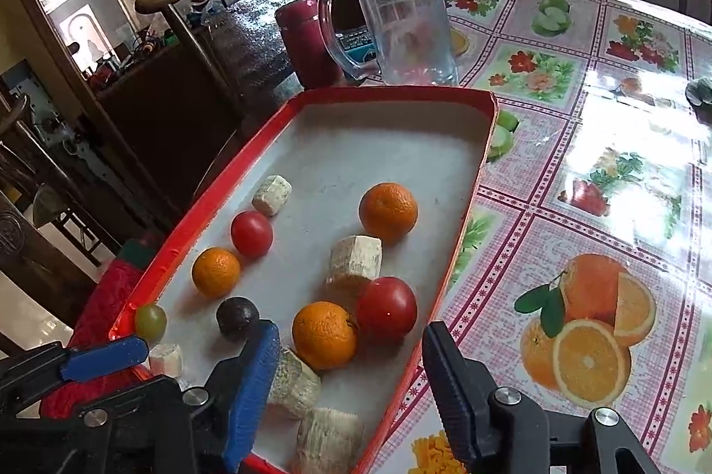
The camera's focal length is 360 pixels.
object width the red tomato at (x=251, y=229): 30 mm.
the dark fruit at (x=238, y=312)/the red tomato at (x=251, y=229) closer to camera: The dark fruit.
